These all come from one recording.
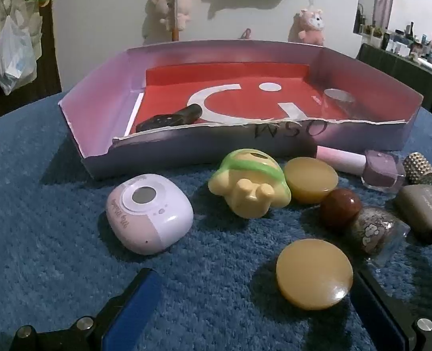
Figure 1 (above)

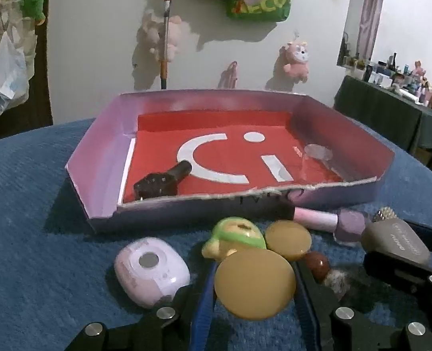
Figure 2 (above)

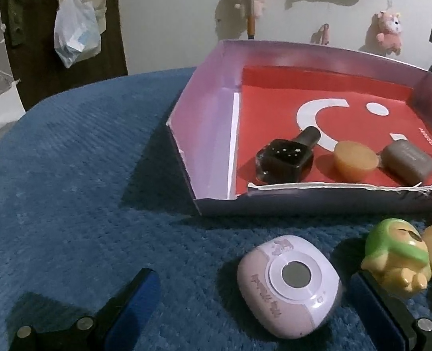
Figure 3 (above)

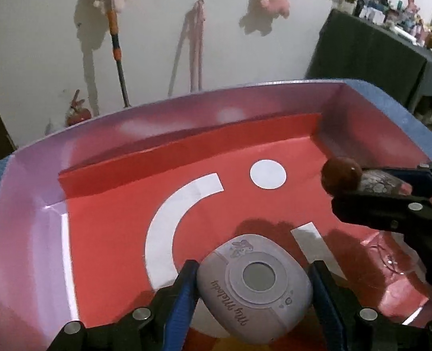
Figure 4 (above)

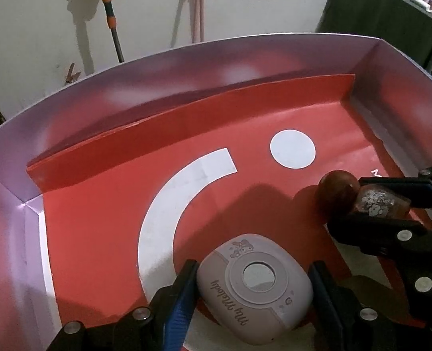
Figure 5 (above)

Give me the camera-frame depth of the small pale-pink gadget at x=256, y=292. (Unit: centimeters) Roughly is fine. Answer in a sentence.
From where the picture was taken, the small pale-pink gadget at x=256, y=292 is about 9 cm away.
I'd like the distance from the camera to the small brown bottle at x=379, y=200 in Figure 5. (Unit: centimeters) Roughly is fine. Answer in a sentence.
Measured from the camera, the small brown bottle at x=379, y=200 in Figure 5 is 11 cm away.
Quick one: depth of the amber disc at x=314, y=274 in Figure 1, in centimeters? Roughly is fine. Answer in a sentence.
The z-distance from the camera to the amber disc at x=314, y=274 in Figure 1 is 10 cm.
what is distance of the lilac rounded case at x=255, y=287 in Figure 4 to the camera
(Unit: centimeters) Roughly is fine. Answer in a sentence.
Along the camera's viewing axis, the lilac rounded case at x=255, y=287 in Figure 4 is 9 cm out.
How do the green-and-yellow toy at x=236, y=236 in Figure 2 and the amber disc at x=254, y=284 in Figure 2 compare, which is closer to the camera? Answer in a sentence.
Checking the green-and-yellow toy at x=236, y=236 in Figure 2 against the amber disc at x=254, y=284 in Figure 2, the one with less depth is the amber disc.
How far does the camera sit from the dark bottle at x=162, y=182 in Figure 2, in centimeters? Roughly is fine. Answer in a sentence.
The estimated depth of the dark bottle at x=162, y=182 in Figure 2 from the camera is 22 cm.
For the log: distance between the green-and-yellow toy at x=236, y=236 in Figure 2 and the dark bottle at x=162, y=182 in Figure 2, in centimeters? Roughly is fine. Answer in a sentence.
distance from the green-and-yellow toy at x=236, y=236 in Figure 2 to the dark bottle at x=162, y=182 in Figure 2 is roughly 10 cm
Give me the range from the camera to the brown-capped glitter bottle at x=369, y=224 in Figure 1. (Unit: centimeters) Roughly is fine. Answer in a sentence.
The brown-capped glitter bottle at x=369, y=224 in Figure 1 appears at a camera distance of 11 cm.
